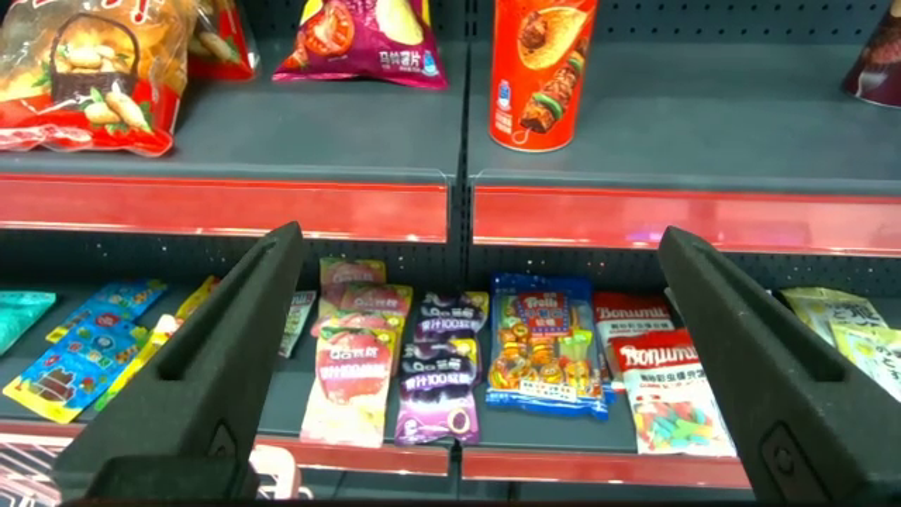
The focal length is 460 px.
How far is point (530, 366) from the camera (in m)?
0.633
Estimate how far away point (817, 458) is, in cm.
7.3
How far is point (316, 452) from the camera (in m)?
0.596
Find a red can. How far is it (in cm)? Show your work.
Pixel: (542, 71)
Endpoints: (491, 72), (582, 77)
Size in the image = sqrt((582 - 491)^2 + (77 - 72)^2) = 91 px
True size: about 6.3 cm
Distance from the camera = focal length * true size / size in the image = 460 * 6.3 / 91 = 31.8 cm
